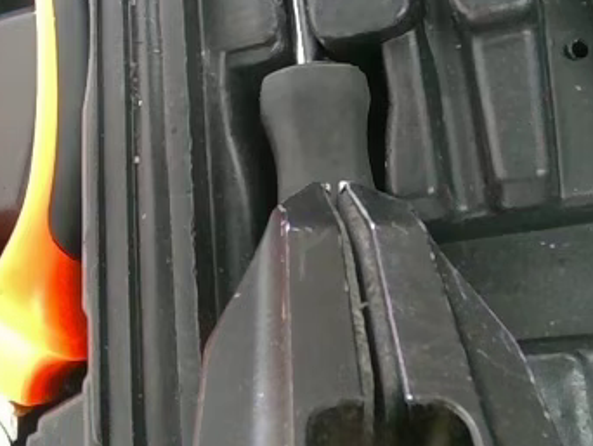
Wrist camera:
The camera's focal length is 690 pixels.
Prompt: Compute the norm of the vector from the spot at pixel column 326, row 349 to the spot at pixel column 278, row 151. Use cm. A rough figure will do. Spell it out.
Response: five centimetres

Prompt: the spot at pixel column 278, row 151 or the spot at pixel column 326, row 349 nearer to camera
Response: the spot at pixel column 326, row 349

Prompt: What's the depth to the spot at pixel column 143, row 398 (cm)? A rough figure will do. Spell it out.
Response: eleven centimetres

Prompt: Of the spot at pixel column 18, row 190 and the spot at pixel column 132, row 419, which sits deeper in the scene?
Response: the spot at pixel column 18, row 190

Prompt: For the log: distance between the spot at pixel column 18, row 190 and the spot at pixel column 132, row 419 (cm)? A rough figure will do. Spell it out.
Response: five centimetres

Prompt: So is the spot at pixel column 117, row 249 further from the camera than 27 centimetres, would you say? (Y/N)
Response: N

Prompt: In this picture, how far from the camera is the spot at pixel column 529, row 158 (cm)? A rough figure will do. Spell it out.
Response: ten centimetres

